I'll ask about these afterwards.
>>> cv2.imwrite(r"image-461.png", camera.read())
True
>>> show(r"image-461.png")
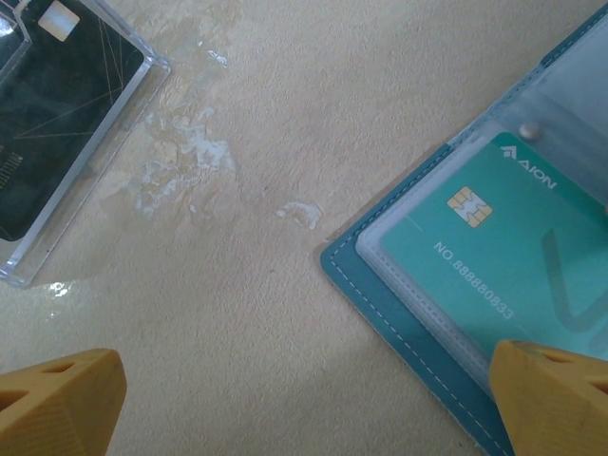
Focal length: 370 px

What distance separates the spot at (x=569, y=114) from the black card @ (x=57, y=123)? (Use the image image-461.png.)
About 174 mm, straight-line.
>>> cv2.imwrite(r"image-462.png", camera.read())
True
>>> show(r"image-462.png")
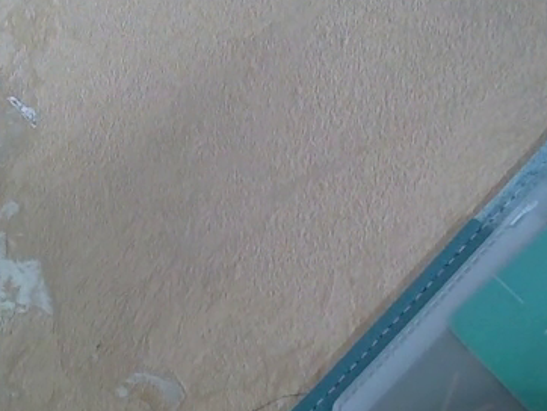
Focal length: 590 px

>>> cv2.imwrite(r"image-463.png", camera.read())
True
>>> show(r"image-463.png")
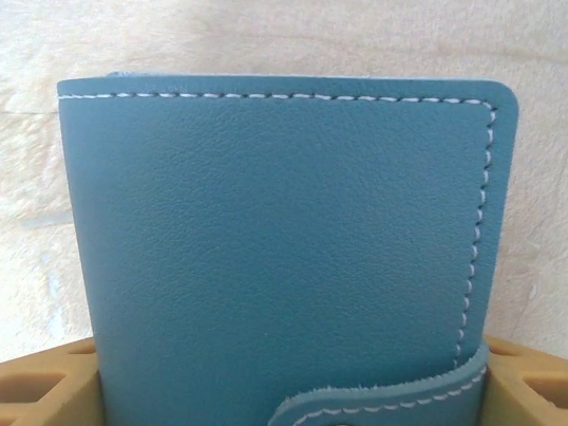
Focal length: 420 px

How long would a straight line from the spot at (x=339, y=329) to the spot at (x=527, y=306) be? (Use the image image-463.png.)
Approximately 62 mm.
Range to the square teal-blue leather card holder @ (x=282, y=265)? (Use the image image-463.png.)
Somewhere near 61 mm.
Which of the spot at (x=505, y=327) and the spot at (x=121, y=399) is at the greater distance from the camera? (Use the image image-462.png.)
Probably the spot at (x=121, y=399).
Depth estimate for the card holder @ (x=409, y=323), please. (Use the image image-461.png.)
Its depth is about 108 mm.
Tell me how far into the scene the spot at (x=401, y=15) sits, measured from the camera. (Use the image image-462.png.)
It's roughly 128 mm from the lens.
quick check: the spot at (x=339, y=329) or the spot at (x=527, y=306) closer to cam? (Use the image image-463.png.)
The spot at (x=339, y=329) sits closer.
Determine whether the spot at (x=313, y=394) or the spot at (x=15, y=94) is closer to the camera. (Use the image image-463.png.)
Going with the spot at (x=313, y=394).
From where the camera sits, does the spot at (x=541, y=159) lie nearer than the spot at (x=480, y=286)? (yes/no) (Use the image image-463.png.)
no
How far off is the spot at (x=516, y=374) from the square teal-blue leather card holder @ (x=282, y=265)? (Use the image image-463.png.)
Just about 45 mm.
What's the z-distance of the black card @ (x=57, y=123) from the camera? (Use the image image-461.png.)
Approximately 133 mm.
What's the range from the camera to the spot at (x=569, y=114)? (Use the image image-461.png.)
Its depth is about 117 mm.
